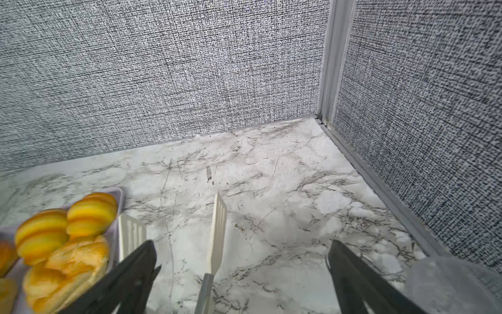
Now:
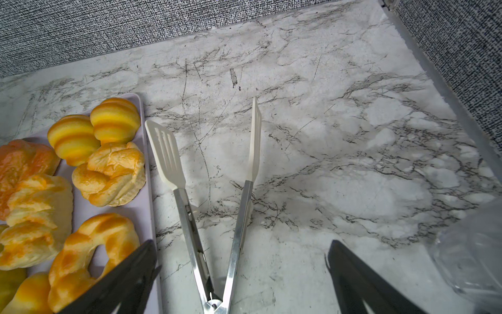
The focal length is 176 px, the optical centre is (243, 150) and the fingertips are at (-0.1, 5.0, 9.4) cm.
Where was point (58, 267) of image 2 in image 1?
out of view
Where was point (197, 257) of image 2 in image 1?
out of view
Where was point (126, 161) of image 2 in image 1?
[90, 257]
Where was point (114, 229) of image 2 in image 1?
out of view
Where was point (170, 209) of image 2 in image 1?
out of view
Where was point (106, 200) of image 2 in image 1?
[53, 305]
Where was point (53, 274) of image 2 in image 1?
out of view
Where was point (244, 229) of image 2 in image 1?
out of view
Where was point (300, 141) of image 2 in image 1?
[263, 230]
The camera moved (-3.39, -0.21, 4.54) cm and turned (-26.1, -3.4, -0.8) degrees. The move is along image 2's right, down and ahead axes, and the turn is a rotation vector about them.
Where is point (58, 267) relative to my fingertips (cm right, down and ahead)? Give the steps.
Same point in image 1: out of view, so can't triangulate
Depth ≈ 20.8 cm
Right of the camera ≈ -21.9 cm
Down from the camera ≈ 13.0 cm
From the fingertips = (right, down, depth) - fingertips = (-21.9, 13.0, 20.8) - (-0.1, 5.0, 9.4) = (-21.8, 8.0, 11.4) cm
Between the fingers? no
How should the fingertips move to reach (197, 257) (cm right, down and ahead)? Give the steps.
Same point in image 1: out of view, so can't triangulate
Depth ≈ 18.3 cm
Right of the camera ≈ -4.9 cm
Down from the camera ≈ 10.4 cm
From the fingertips = (right, down, depth) - fingertips = (-4.9, 10.4, 18.3) - (-0.1, 5.0, 9.4) = (-4.8, 5.4, 8.9) cm
Between the fingers? no
